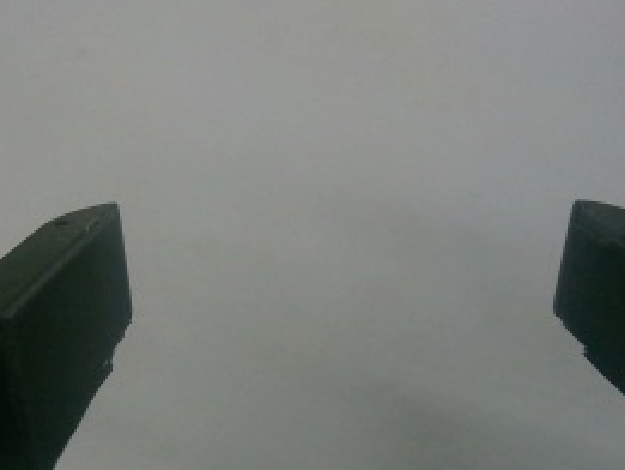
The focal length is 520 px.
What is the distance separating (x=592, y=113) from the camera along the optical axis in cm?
20.9

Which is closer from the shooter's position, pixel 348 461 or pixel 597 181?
pixel 348 461

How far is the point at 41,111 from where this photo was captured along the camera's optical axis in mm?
202

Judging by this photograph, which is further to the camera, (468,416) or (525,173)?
(525,173)

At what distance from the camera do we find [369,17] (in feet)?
0.791

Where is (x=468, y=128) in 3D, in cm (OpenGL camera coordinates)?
(6.0, 4.1, -20.2)

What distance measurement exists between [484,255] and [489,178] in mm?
33

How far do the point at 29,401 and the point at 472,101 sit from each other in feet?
0.627

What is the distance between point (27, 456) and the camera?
0.068 metres

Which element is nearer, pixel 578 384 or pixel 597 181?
pixel 578 384

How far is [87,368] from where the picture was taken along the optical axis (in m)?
0.083

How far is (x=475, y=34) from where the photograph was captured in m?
0.236

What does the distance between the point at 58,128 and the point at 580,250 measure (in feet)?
0.603

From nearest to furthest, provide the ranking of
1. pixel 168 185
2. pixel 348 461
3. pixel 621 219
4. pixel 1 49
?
1. pixel 621 219
2. pixel 348 461
3. pixel 168 185
4. pixel 1 49

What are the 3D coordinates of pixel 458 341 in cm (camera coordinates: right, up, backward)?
(4.2, -3.1, -15.2)

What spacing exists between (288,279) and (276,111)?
76mm

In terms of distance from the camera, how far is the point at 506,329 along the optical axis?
155mm

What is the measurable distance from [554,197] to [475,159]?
30 millimetres

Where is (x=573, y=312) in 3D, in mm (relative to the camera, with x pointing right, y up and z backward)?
(47, -14, -95)

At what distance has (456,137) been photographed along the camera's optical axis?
0.199 meters

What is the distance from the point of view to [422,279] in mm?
164

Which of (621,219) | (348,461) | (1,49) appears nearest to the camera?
(621,219)

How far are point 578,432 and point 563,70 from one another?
0.153 meters
